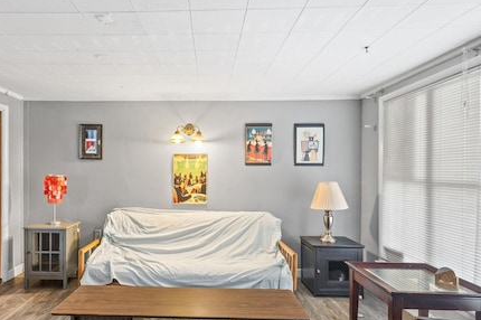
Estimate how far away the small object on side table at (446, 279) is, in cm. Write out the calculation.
Edge pixels: (434, 279), (458, 279)
Physical size ≈ 16.7 cm
Size in the image = 458 − 434 = 24 px
Focal length ≈ 350 px
Depth = focal length × physical size / size in the image = 350 × 16.7 / 24 = 243.5 cm
